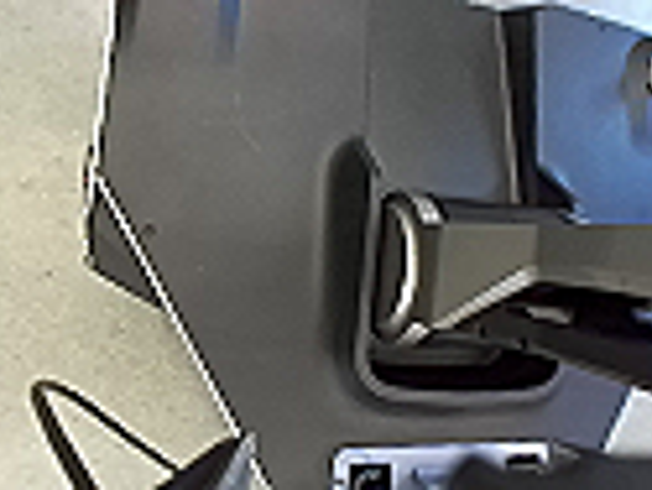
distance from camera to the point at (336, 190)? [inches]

17 in

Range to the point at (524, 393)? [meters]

0.43 m

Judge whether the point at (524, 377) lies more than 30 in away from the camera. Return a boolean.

false

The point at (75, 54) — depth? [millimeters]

652 mm

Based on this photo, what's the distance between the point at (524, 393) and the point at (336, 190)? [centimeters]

25 cm

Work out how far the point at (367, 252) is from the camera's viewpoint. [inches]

15 in

